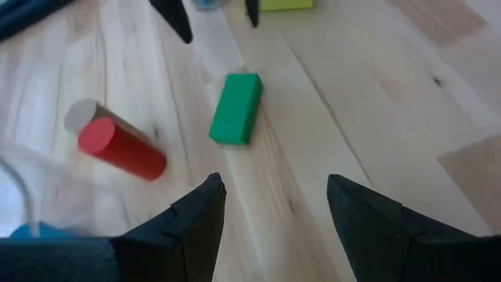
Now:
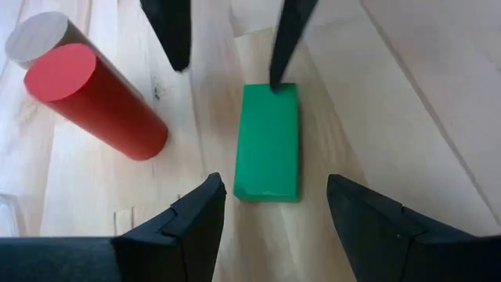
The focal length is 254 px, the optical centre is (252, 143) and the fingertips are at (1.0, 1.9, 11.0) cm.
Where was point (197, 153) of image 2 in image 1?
[186, 170]
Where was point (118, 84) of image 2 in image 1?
[130, 136]
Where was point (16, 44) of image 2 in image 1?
[68, 119]
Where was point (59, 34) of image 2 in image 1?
[92, 112]
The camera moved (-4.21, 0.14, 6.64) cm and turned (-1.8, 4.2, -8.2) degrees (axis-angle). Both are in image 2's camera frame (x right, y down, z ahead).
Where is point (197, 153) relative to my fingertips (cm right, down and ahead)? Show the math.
Same point in image 1: (186, 170)
Lens distortion: small
Corrected for the turn = (186, 170) rotated by (1.8, -4.2, 8.2) degrees = (163, 151)
Disparity in x = 163 − 197 = -34 px
Pixels from centre = 163 − 252 = -89 px
Depth = (focal length × move right − pixels from centre × move ahead) ÷ disparity = (254 × (-4.21) − (-89) × 6.64) ÷ (-34) = (-1069.34 − (-590.96)) ÷ (-34) = -478.38 ÷ (-34) = 14.1 cm
Right of the camera = (x − centre x) × depth ÷ focal length = (197 − 252) × 14.1 ÷ 254 = -3.1 cm
Down from the camera = (y − centre y) × depth ÷ focal length = (153 − 143) × 14.1 ÷ 254 = 0.6 cm
From the fingertips = (right, down, depth) − fingertips = (-3.1, 0.6, 14.1) − (1.0, 1.9, 11.0) = (-4.1, -1.3, 3.1) cm
Between the fingers? no
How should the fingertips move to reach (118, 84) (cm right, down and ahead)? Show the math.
Same point in image 1: (130, 136)
Lens distortion: small
Corrected for the turn = (130, 136) rotated by (1.8, -4.2, 8.2) degrees = (109, 108)
Disparity in y = 108 − 84 = 24 px
Pixels from centre = 108 − 143 = -35 px
Depth = (focal length × move down − pixels from centre × move ahead) ÷ disparity = (254 × 0.14 − (-35) × 6.64) ÷ 24 = (35.56 − (-232.4)) ÷ 24 = 267.96 ÷ 24 = 11.2 cm
Right of the camera = (x − centre x) × depth ÷ focal length = (118 − 252) × 11.2 ÷ 254 = -5.9 cm
Down from the camera = (y − centre y) × depth ÷ focal length = (84 − 143) × 11.2 ÷ 254 = -2.6 cm
From the fingertips = (right, down, depth) − fingertips = (-5.9, -2.6, 11.2) − (1.0, 1.9, 11.0) = (-6.9, -4.5, 0.2) cm
Between the fingers? no
